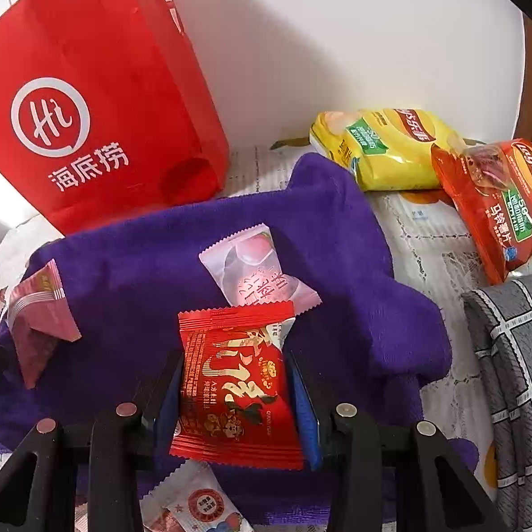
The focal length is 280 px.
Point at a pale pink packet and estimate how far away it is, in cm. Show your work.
Location: (258, 269)
Edge pixels: (226, 300), (280, 265)
Size in the image = sqrt((280 - 226)^2 + (300 - 265)^2) = 64 px
Real size: about 4.3 cm
Depth = focal length * real size / size in the image = 280 * 4.3 / 64 = 18.8 cm
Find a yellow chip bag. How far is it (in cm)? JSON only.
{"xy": [388, 152], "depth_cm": 18.8}
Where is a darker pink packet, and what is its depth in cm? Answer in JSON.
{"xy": [41, 314], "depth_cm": 17.8}
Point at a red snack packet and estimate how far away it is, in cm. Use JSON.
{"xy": [236, 385], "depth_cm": 10.0}
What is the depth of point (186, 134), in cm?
19.8
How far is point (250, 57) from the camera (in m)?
0.22
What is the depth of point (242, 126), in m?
0.30
